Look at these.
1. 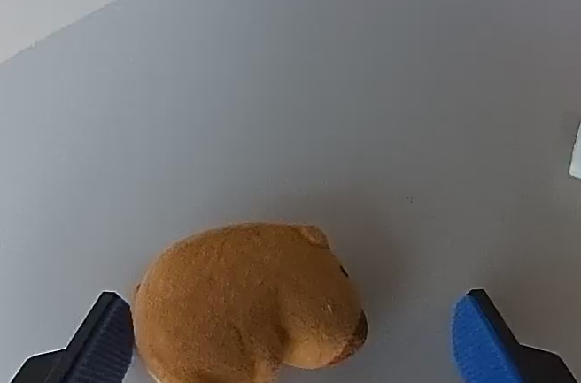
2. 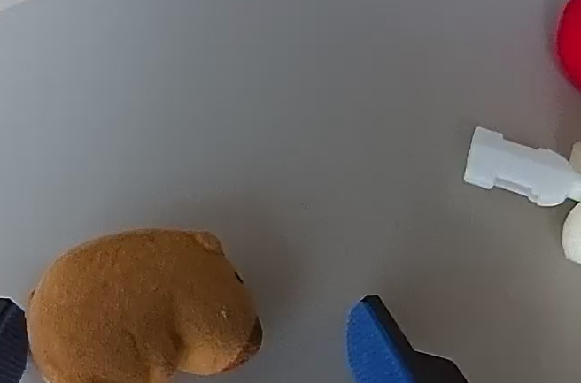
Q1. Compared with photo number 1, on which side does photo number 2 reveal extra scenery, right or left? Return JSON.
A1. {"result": "right"}

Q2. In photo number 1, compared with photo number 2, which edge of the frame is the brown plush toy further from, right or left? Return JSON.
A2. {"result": "left"}

